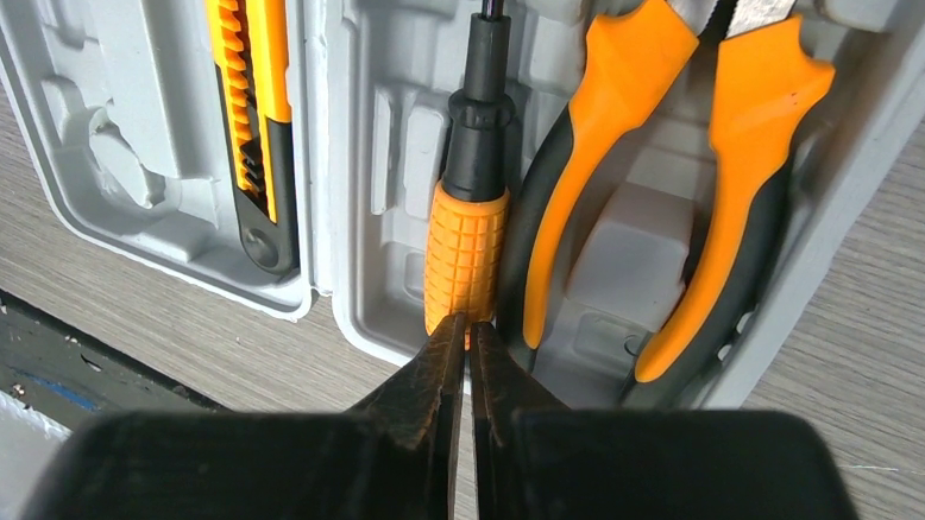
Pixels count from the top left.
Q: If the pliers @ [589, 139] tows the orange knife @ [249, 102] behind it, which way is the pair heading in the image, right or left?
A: Right.
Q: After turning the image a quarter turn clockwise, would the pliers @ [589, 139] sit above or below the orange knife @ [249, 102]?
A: Below.
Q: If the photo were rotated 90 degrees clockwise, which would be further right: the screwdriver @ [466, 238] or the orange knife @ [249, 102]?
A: The orange knife.
